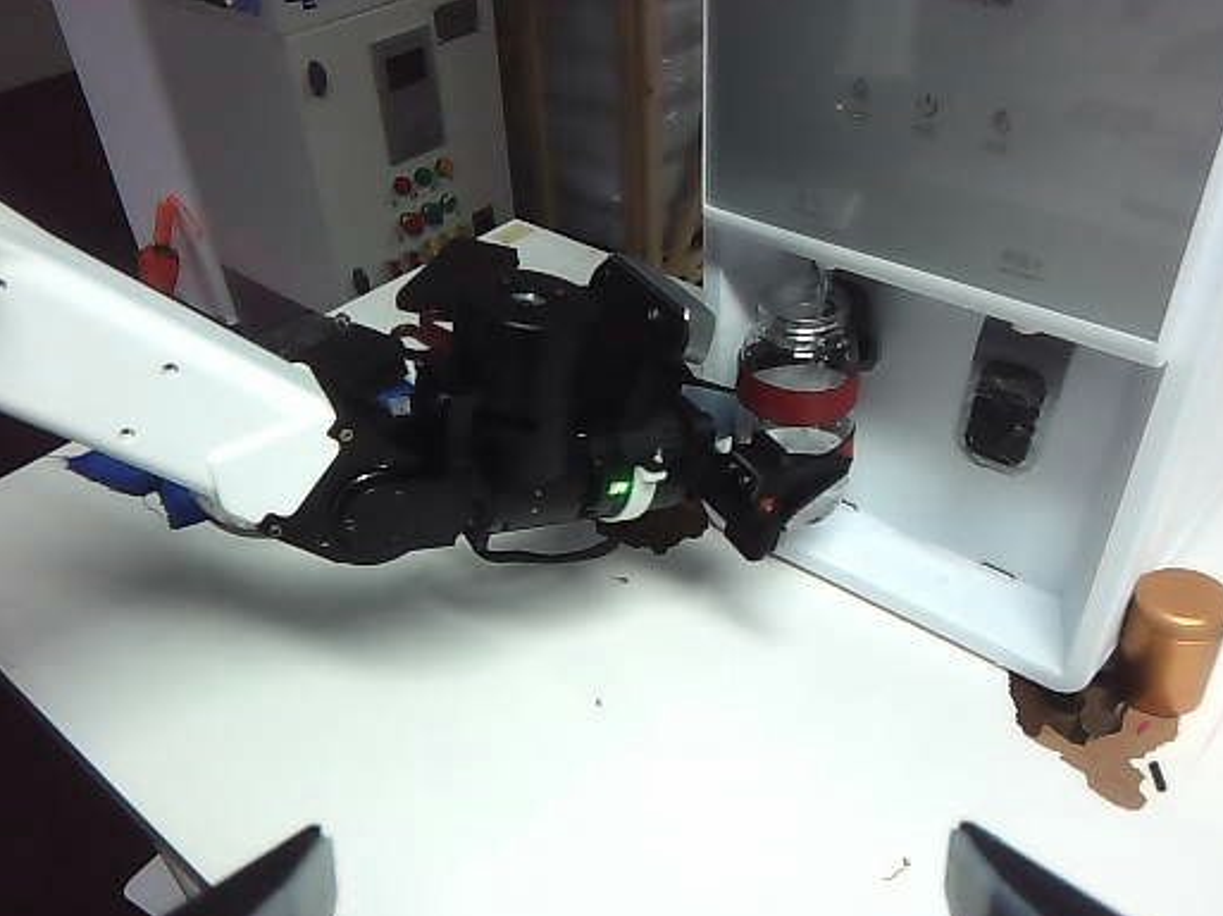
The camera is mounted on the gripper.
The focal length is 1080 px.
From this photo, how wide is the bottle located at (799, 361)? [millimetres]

About 61 mm.

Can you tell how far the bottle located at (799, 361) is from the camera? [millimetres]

548 mm or so.

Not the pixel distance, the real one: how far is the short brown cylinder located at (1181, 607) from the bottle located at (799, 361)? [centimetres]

Estimated: 22.5 cm.

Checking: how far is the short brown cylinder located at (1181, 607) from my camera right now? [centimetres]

Roughly 54.0 cm.

